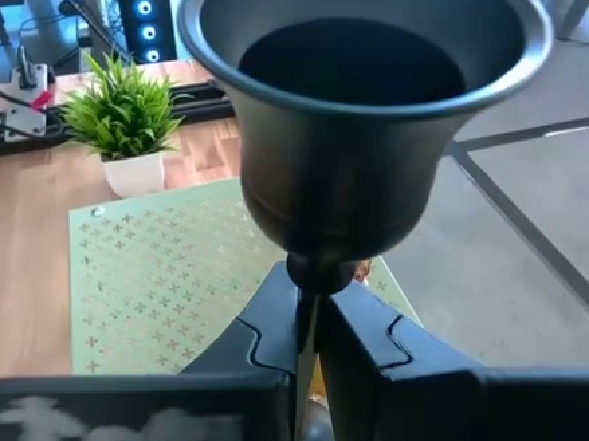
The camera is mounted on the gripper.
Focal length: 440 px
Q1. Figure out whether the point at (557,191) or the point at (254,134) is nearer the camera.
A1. point at (254,134)

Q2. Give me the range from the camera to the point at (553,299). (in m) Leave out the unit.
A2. 1.50

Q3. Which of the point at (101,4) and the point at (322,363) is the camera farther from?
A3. point at (101,4)

